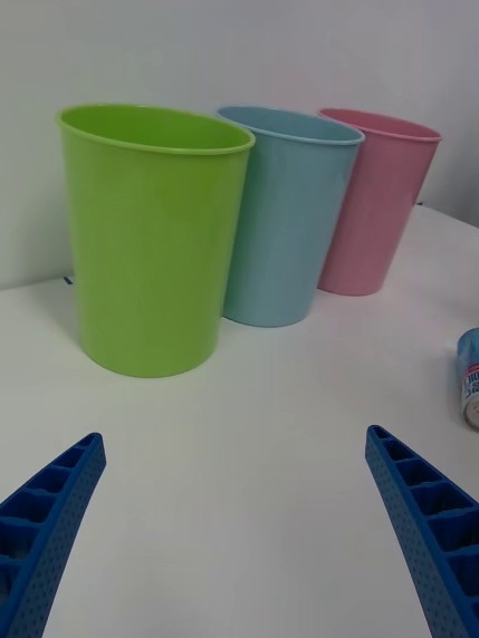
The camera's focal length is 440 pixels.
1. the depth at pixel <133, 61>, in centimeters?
46
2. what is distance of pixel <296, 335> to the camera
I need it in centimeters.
53
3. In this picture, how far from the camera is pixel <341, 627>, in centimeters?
28
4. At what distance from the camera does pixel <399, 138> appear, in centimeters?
51
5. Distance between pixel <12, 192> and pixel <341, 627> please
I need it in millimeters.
472
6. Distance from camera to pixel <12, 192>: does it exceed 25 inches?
no
